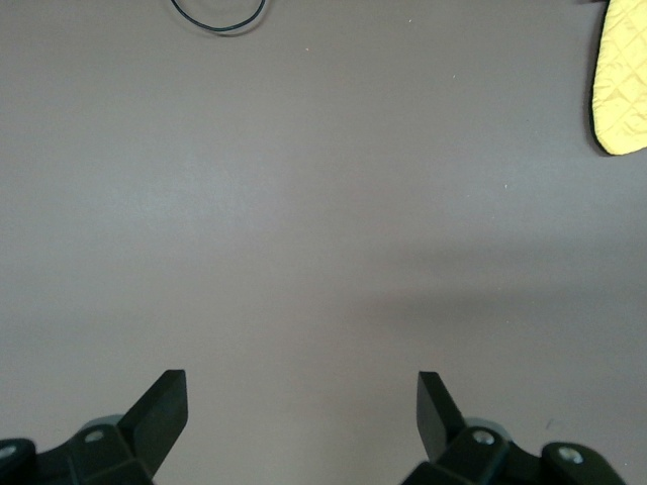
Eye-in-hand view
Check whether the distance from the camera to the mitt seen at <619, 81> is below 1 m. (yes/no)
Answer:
yes
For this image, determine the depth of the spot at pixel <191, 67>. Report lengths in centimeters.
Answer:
57.0 cm
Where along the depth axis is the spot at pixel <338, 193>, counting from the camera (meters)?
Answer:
0.583 m
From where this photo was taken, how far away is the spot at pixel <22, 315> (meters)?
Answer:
0.591 m
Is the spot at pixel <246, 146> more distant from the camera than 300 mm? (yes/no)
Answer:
yes
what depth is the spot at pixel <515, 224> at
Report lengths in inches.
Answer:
23.1 in
